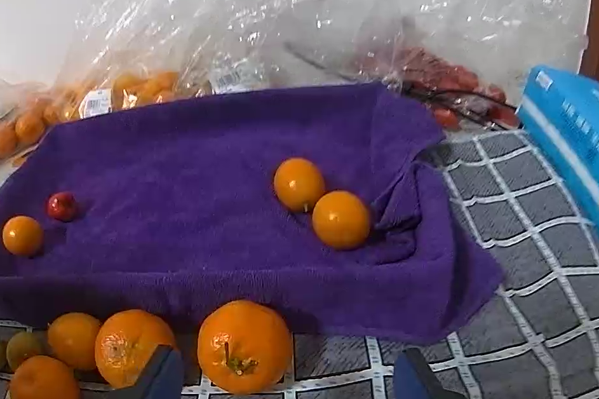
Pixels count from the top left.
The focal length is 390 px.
| width of the big orange | 4.2 cm |
